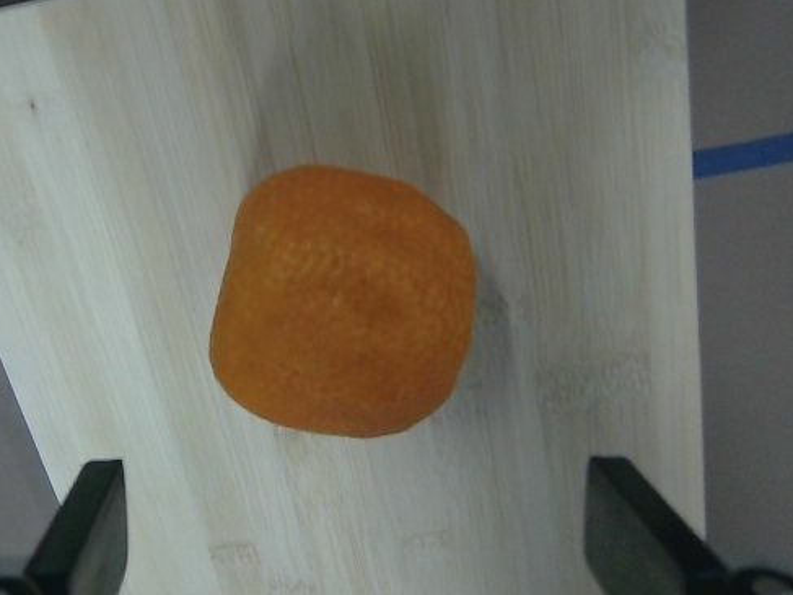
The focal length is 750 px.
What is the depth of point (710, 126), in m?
0.237
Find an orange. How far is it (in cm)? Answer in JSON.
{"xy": [346, 310], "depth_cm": 18.2}
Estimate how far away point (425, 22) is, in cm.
22.3
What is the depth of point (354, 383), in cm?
18.5
